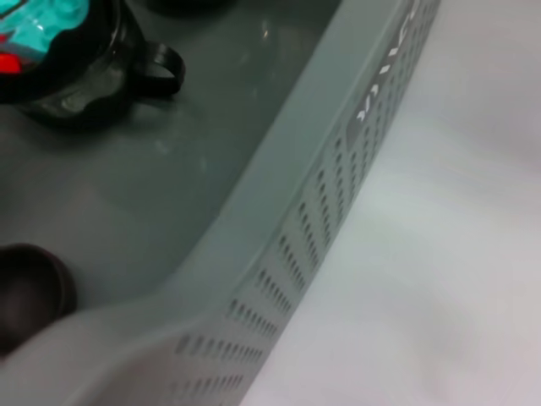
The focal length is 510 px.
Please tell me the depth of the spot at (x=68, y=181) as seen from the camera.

Around 0.267 meters

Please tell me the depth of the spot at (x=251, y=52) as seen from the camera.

Around 0.275 meters

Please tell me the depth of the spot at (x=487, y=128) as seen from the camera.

Around 0.249 meters

